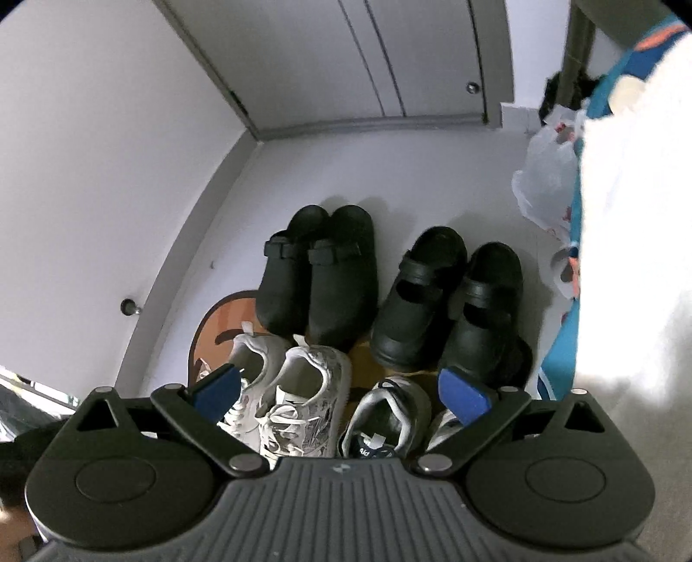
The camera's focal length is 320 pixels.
Compute the norm of the vector from the surface at (x=374, y=246) to the surface at (x=573, y=207). A rough figure will do.

Around 0.40 metres

camera to the surface at (x=230, y=342) distance pls
A rough figure will do.

Around 0.63 metres

Identify whichever of the surface at (x=78, y=314) and the surface at (x=573, y=207) lies farther from the camera.

The surface at (x=78, y=314)

What's the depth to the surface at (x=374, y=246)? A rough figure will do.

Around 0.61 metres

How far is the surface at (x=428, y=519) from where the picture was taken? A rough figure will do.

Around 0.04 metres

Given 0.87 metres, is the surface at (x=473, y=103) nearer the camera than that?

Yes

